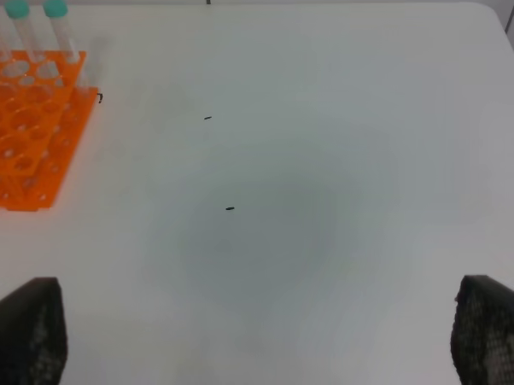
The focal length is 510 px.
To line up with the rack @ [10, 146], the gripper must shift left.
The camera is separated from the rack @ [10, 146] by 46.0 cm.
